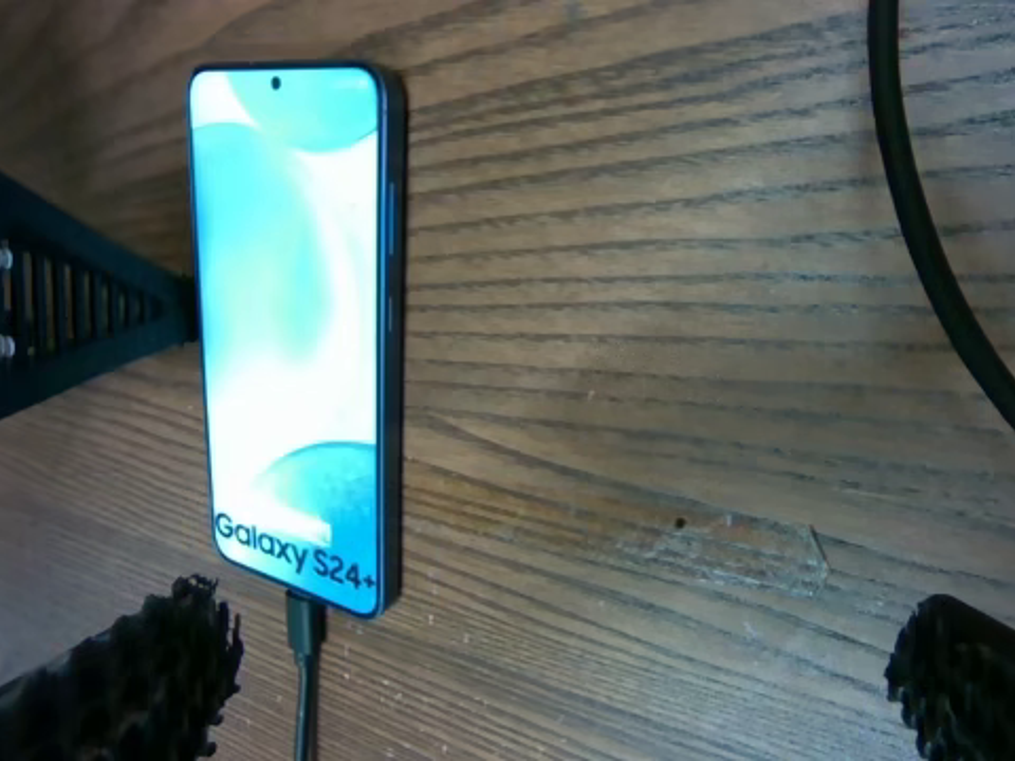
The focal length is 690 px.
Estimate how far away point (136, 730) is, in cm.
7.4
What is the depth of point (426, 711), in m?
0.216
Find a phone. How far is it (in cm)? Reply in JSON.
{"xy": [294, 123], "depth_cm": 18.3}
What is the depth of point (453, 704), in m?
0.210
